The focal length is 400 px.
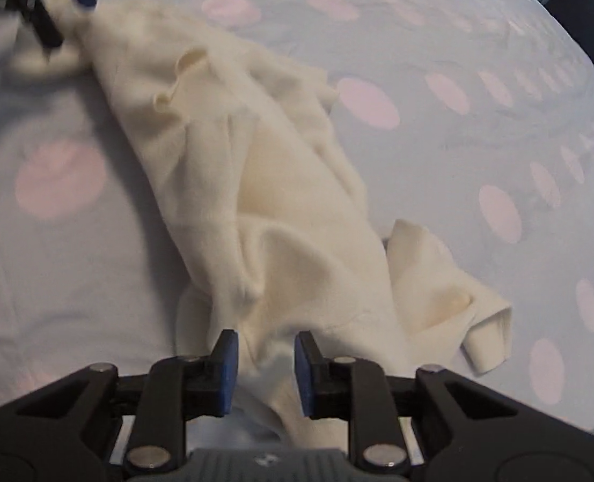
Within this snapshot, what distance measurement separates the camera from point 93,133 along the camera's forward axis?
0.776ft

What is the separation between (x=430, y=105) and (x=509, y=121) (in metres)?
0.132

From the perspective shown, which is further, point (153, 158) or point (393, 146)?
point (393, 146)

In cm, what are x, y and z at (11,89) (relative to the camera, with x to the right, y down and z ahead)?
(-21.0, -11.5, 22.7)

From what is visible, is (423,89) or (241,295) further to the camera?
(423,89)

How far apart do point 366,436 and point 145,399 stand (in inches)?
1.73

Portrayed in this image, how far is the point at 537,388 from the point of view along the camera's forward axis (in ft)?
0.909

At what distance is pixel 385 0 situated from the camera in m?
0.442

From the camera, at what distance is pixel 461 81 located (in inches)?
16.28

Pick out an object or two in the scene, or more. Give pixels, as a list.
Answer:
- cream knit sweater [253, 184]

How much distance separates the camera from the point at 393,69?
0.373m

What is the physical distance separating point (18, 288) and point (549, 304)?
417mm

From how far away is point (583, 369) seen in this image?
1.016 feet

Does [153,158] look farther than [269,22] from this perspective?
No

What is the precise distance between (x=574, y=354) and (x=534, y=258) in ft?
0.345

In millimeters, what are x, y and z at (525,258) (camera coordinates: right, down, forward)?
(213, 15, 331)

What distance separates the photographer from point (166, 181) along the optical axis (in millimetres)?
180

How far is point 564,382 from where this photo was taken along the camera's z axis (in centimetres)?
29.2
